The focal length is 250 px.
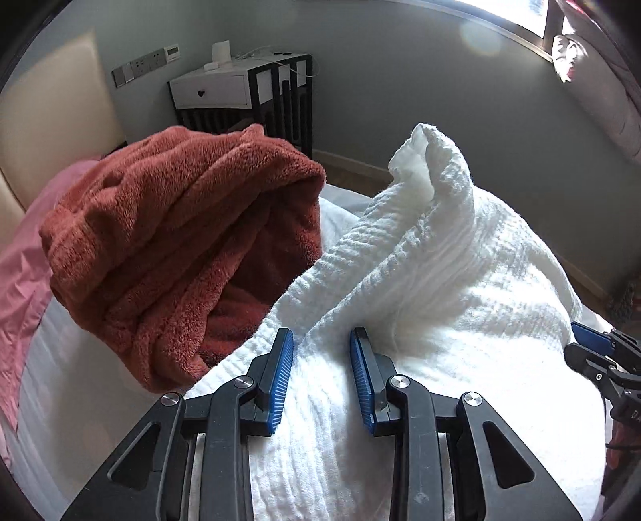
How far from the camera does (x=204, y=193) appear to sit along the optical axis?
13.3cm

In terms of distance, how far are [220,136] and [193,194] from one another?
5.1 cm

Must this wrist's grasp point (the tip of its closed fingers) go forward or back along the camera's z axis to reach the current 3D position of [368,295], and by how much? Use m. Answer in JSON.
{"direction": "back", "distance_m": 0.023}

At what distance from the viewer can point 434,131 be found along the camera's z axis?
5.13 inches

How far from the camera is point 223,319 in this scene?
0.167 meters

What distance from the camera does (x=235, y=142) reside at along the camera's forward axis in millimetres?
145

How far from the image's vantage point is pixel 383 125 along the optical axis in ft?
3.104

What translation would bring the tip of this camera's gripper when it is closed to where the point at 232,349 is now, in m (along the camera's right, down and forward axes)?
(-0.062, 0.021, 0.030)

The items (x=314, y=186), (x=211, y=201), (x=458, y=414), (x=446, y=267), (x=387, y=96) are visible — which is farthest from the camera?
(x=387, y=96)

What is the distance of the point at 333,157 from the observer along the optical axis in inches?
47.11

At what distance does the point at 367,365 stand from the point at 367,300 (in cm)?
3.1

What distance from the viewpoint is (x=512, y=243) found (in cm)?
13.1

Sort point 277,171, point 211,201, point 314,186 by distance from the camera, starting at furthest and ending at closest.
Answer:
point 314,186 > point 277,171 > point 211,201

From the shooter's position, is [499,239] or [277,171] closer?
[499,239]

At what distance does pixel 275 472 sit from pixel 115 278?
0.435ft

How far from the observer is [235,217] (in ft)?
0.563

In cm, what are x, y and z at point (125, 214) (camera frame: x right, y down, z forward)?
(-10.4, -3.0, 9.8)

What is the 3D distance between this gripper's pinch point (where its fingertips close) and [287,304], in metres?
0.024

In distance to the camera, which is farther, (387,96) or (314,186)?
(387,96)

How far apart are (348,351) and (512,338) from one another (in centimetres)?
9.6

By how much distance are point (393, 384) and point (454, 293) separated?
66 mm

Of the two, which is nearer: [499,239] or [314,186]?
[499,239]

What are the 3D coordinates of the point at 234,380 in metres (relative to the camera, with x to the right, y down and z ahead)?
(-0.031, 0.039, 0.078)

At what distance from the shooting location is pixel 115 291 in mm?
110

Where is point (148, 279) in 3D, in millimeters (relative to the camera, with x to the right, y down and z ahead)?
(-106, 6, 125)

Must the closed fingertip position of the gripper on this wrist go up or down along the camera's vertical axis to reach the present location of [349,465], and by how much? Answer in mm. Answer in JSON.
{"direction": "down", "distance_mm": 36}

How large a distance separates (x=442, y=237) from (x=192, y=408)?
0.423 ft
